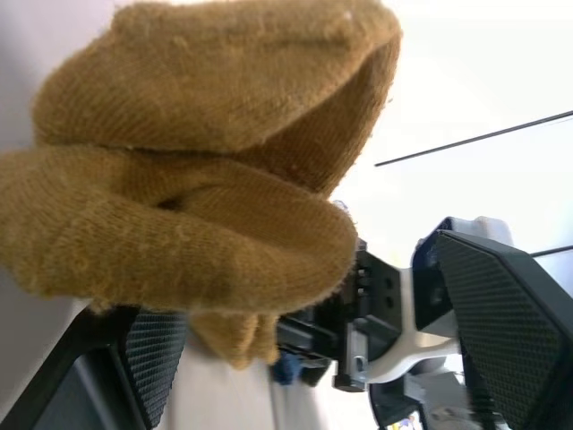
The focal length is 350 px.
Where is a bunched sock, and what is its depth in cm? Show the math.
Position in the image: (196, 178)
Endpoints: (33, 123), (333, 189)
Span in the image = √((333 − 33)² + (189 − 123)²) = 307 px
True span ≈ 6.3 cm
Distance from the camera = focal length × true span ÷ span in the image = 350 × 6.3 ÷ 307 = 7.2 cm
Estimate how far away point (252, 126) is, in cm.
6.5
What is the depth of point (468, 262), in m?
0.083
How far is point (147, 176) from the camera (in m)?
0.066
